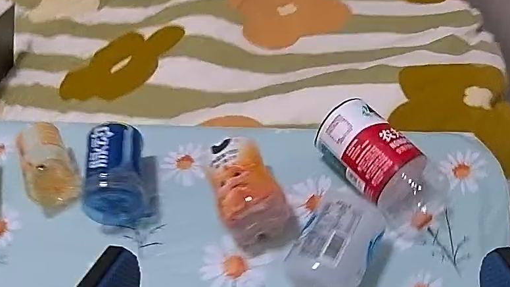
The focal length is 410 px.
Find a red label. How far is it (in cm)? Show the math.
Pixel: (380, 149)
Edges: (357, 176), (399, 132)
Size in the image = sqrt((399 - 357)^2 + (176 - 132)^2) = 61 px
True size: about 5.4 cm
Distance = focal length * true size / size in the image = 410 * 5.4 / 61 = 36.3 cm
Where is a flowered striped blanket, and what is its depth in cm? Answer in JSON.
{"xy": [275, 25], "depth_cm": 88.2}
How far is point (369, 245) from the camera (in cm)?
30.0
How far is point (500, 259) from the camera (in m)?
0.100
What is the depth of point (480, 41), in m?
0.786
